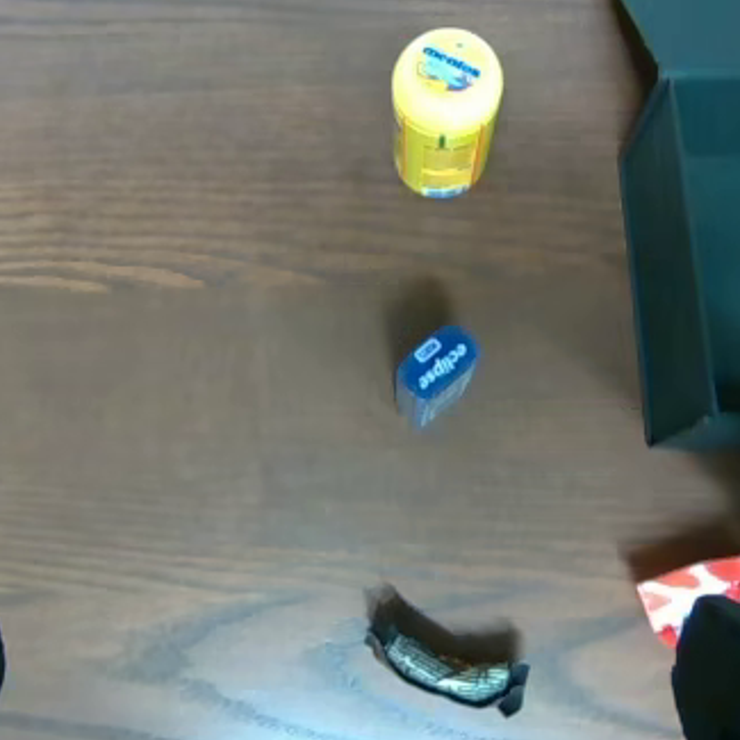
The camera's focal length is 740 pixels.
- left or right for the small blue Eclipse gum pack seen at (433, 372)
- Right
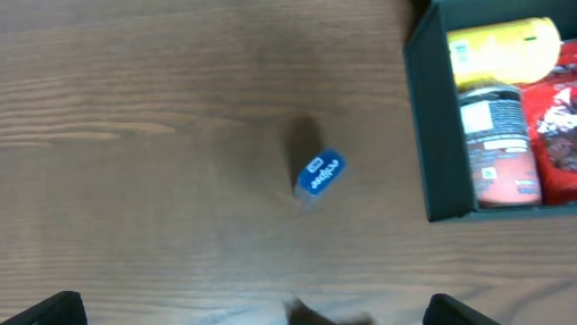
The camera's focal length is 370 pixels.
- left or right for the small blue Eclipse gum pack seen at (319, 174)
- Right
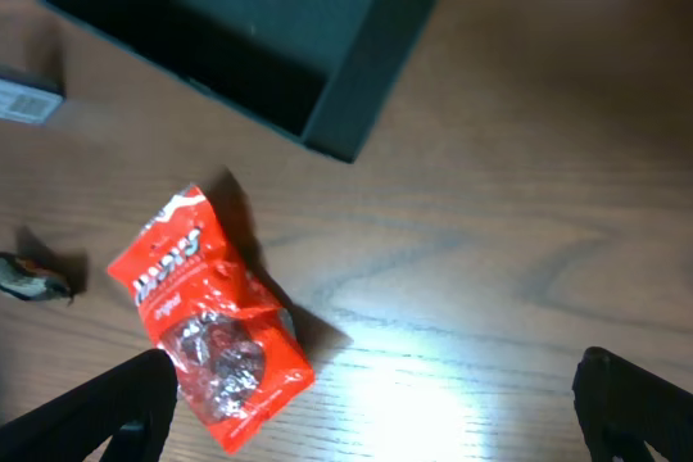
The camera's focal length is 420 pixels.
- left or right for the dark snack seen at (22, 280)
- Left
